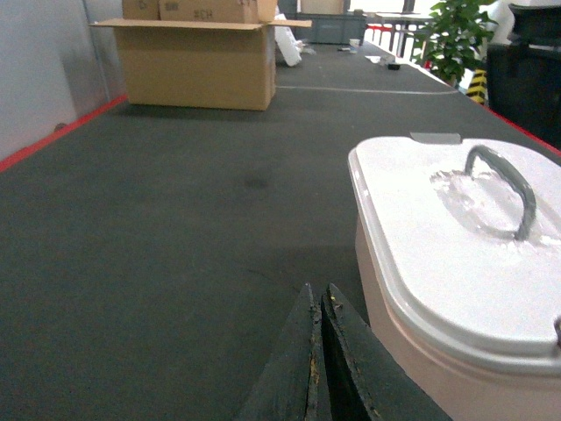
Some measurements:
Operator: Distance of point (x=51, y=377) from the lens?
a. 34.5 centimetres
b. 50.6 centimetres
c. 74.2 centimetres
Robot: a.
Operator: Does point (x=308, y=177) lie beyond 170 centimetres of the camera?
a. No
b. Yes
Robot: a.
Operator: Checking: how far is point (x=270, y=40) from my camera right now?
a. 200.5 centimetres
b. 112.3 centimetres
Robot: b.
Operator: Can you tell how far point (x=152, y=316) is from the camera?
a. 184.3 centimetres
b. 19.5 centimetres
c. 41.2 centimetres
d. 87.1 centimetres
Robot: c.
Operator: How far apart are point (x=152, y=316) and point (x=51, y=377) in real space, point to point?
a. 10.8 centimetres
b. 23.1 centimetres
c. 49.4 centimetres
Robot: a.
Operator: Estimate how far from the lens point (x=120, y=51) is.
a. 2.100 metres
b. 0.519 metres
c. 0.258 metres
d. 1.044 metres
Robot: d.
